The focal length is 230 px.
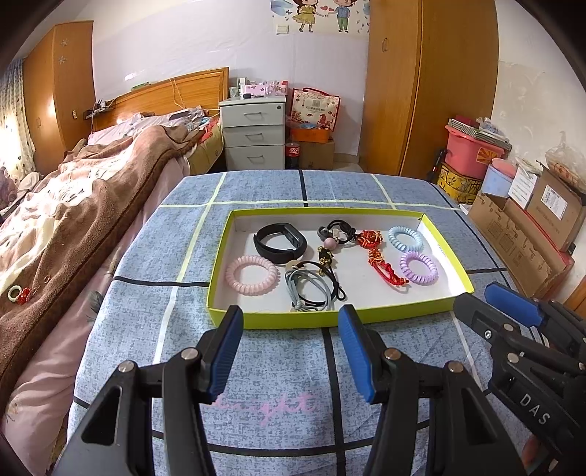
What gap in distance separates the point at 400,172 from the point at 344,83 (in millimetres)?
936

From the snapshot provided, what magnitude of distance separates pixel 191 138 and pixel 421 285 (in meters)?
1.232

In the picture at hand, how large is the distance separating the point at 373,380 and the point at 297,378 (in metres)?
0.117

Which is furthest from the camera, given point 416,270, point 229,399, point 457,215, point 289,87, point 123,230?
point 289,87

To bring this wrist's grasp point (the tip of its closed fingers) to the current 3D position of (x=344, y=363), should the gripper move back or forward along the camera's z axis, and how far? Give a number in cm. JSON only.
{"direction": "forward", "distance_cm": 4.1}

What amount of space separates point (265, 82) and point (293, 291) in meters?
1.653

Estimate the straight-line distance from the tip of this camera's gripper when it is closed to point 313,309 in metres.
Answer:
0.086

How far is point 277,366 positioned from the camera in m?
0.173

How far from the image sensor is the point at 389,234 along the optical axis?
289mm

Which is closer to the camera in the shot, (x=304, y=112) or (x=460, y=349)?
(x=460, y=349)

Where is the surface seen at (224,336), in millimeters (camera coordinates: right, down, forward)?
(-28, 36, 89)

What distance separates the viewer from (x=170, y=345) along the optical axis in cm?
17.6

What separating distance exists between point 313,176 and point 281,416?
395mm

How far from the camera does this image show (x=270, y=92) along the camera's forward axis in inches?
49.78

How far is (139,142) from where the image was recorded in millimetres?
735

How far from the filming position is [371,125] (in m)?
1.331

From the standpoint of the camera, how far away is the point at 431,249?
27.3 centimetres

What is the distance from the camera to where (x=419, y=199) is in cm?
38.2

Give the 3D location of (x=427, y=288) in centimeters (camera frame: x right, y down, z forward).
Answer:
(16.4, 4.3, 22.9)

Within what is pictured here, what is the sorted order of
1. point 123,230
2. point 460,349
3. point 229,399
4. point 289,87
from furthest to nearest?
point 289,87 → point 123,230 → point 460,349 → point 229,399

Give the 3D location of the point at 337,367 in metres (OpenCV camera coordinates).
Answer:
(0.040, 0.098, 0.169)

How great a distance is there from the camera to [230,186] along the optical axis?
0.396 m

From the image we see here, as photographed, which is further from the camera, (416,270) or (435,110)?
(435,110)

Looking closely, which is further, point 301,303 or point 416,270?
point 416,270

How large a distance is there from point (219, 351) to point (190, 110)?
168.9cm

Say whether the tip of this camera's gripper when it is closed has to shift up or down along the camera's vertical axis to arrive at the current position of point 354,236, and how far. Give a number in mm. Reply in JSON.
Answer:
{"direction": "up", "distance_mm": 54}

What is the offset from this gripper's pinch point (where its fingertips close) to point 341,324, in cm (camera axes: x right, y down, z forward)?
(2.8, 0.4, -1.7)
